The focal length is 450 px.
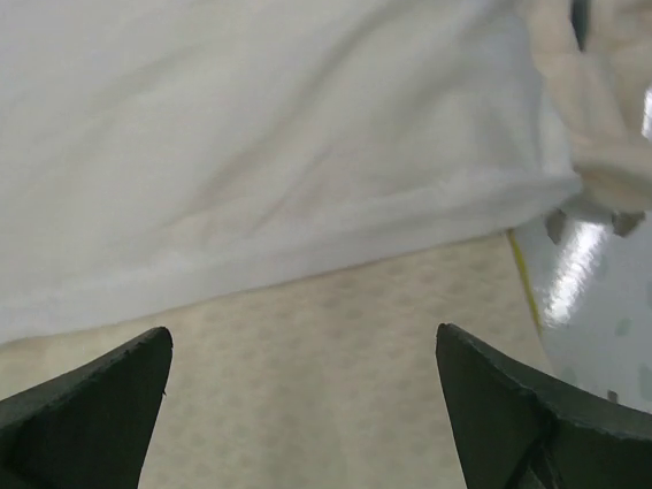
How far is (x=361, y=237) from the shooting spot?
0.231 m

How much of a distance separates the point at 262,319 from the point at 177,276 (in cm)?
5.4

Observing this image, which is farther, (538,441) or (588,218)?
(588,218)

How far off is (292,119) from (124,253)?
0.123 metres

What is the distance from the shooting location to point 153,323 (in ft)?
0.830

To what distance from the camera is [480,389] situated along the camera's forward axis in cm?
10.7

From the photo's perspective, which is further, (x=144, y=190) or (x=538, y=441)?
(x=144, y=190)

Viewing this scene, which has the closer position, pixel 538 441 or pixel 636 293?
pixel 538 441

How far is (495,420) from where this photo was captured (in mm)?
98

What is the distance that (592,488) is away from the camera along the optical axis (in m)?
0.063

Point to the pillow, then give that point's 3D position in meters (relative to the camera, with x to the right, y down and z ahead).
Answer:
[299, 128], at (-0.014, -0.060, 0.236)

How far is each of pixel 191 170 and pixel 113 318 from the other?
3.80 inches

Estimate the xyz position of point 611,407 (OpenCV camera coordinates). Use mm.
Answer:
(51, 29, 78)

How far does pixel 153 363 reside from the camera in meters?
0.131

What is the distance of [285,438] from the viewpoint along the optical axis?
229 millimetres

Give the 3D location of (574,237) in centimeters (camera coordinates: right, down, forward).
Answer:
(15.3, -0.4, 27.4)

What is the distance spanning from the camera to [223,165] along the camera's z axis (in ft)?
0.791

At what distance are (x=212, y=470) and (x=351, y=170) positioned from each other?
174mm
